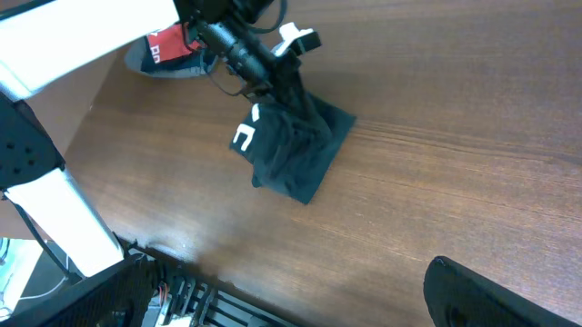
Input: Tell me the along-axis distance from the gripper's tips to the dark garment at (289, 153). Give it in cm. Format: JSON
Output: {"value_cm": 42.6}
